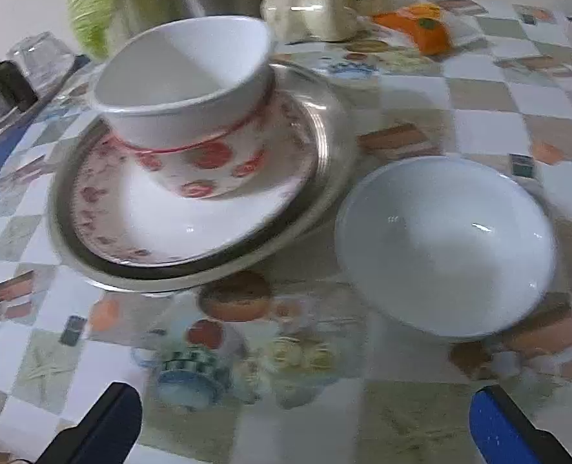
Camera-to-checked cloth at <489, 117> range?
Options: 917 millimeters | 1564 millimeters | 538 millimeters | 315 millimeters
315 millimeters

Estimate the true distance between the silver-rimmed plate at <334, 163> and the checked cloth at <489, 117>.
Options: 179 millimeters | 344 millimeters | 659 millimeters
179 millimeters

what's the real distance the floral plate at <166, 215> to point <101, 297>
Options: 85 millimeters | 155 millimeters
85 millimeters

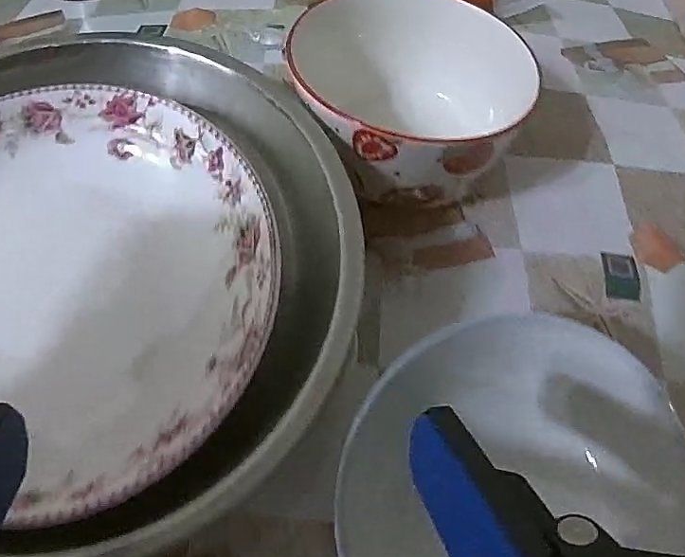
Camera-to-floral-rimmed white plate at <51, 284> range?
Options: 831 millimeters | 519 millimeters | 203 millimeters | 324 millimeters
203 millimeters

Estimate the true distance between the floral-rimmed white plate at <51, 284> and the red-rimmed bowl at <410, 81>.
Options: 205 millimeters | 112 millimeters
205 millimeters

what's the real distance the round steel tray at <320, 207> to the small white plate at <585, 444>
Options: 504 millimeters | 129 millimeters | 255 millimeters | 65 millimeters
129 millimeters

